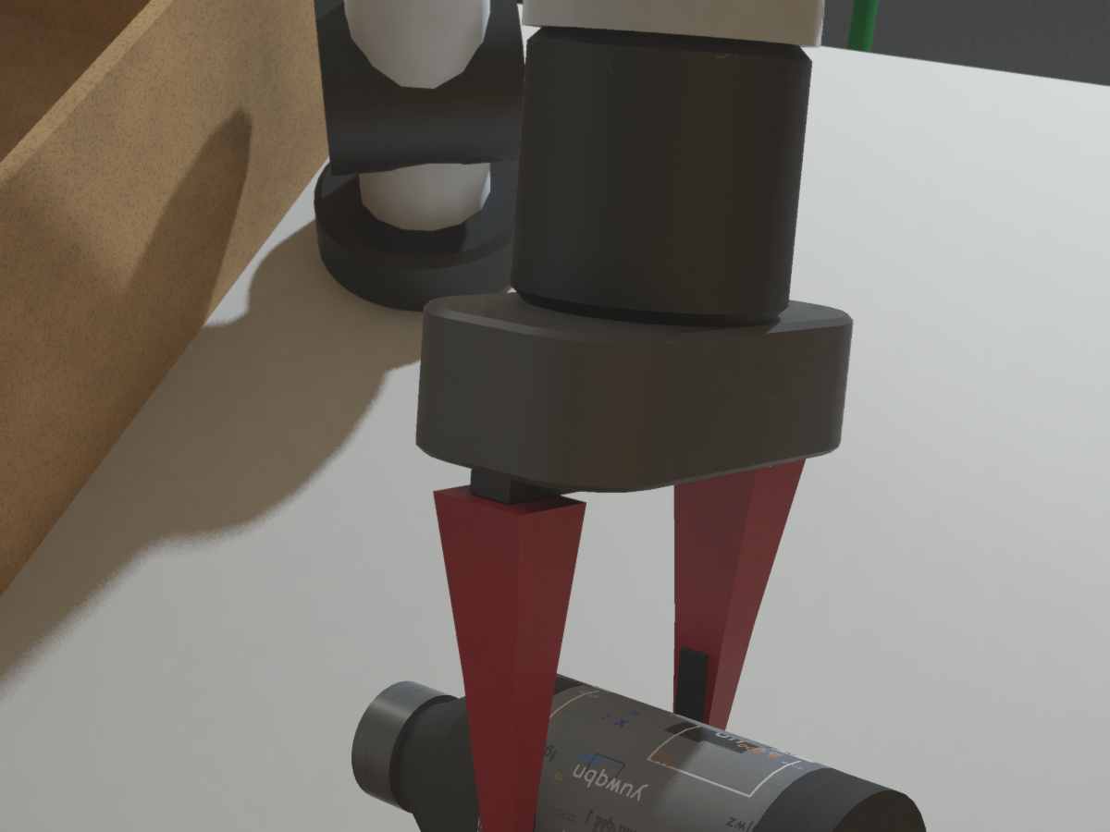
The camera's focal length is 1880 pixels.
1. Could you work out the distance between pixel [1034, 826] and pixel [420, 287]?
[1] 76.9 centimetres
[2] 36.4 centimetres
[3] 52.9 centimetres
[2]
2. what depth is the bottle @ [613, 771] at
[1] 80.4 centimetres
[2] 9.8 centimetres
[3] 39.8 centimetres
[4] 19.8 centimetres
[3]
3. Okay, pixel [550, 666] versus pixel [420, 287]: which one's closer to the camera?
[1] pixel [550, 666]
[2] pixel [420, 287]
[1]
